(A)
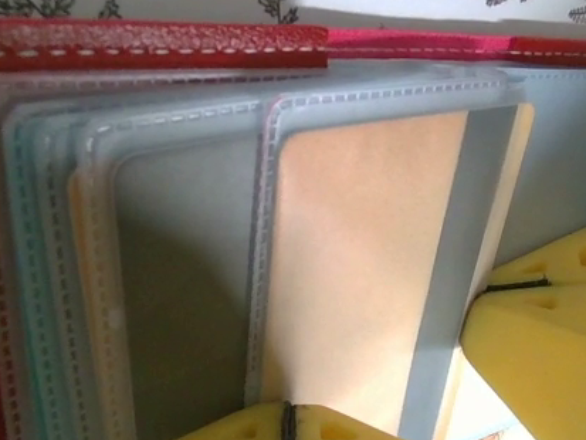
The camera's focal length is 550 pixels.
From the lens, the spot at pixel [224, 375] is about 3 in away.
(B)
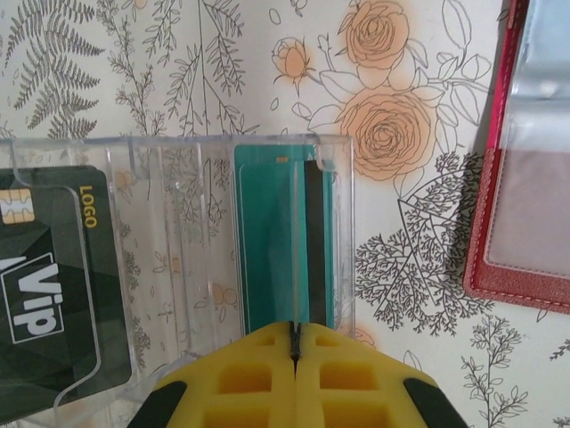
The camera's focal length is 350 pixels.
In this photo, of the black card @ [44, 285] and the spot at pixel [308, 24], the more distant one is the spot at pixel [308, 24].
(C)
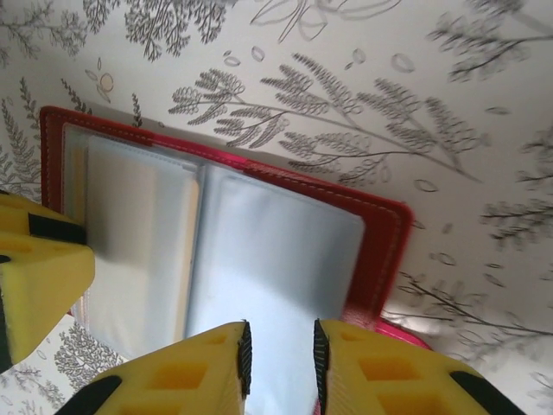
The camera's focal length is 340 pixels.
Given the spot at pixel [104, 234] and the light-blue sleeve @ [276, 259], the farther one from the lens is the spot at pixel [104, 234].
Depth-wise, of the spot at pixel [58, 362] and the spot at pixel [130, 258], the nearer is the spot at pixel [130, 258].
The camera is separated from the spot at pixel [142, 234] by 5 in.
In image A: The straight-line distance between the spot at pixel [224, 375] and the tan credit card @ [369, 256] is 1 in.
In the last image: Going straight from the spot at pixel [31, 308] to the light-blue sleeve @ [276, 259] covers 3 in.
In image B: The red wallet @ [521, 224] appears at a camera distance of 5 in.
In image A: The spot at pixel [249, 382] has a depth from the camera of 3 in.
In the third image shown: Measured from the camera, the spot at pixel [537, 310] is 4 in away.
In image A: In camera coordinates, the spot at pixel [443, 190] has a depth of 4 in.
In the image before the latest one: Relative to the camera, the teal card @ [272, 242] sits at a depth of 5 in.
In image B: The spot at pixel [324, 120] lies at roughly 6 in from the camera.
